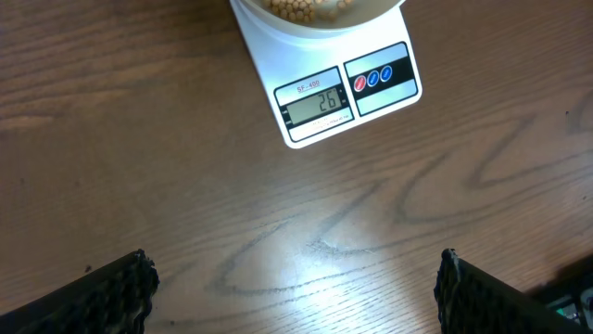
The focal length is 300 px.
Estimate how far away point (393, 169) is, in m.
0.325
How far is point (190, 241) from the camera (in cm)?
30.6
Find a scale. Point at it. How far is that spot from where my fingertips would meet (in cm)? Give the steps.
Where the fingertips would meet: pixel (296, 273), depth ≈ 9.5 cm
Scale: pixel (340, 79), depth ≈ 29.1 cm
Ahead = object depth - fingertip depth = 29.1 - 9.5 = 19.6 cm
Right of the fingertips ≈ 4.0 cm
Down from the fingertips ≈ -11.8 cm
Straight-line distance = √(ahead² + right² + down²) = √(19.6² + 4.0² + (-11.8)²) = 23.2 cm
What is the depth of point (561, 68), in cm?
33.8
